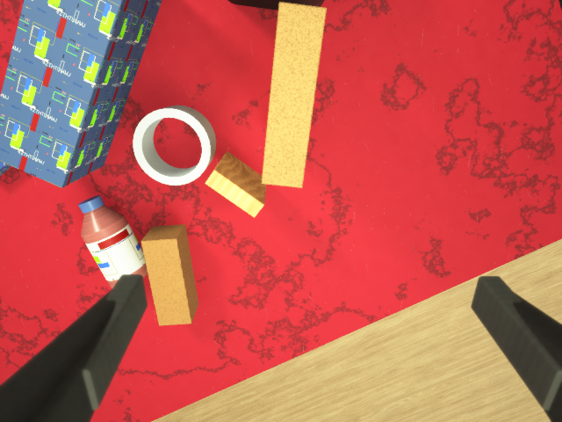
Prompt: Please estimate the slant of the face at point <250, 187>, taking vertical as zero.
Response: About 0 deg

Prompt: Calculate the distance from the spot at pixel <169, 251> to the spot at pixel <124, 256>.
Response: About 6.4 cm

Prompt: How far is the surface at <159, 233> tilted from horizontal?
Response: About 90 deg

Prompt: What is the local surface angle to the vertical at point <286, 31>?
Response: About 90 deg

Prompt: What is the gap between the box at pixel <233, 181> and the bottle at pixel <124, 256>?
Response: About 15.3 cm

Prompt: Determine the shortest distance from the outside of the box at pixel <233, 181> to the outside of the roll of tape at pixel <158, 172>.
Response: About 1.0 cm

